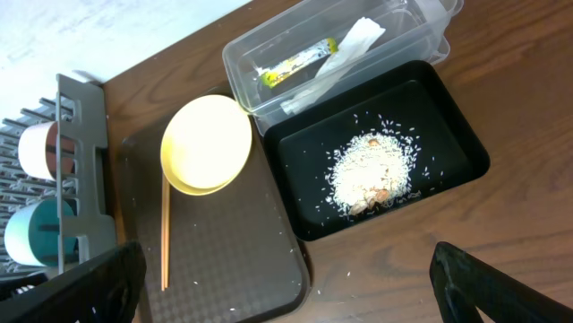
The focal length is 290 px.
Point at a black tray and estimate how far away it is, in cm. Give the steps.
Pixel: (405, 95)
Endpoints: (278, 183), (461, 113)
Apparent size = √((461 − 278)² + (183 − 113)²) = 196 px
True size ≈ 28.0 cm
Distance = focal length × true size ÷ apparent size = 290 × 28.0 ÷ 196 = 41.4 cm
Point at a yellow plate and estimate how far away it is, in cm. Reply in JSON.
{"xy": [208, 135], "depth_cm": 54.1}
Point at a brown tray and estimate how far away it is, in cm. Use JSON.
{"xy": [239, 281], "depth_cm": 45.4}
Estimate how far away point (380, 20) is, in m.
0.48
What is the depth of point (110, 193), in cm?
58.0
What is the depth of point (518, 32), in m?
0.42
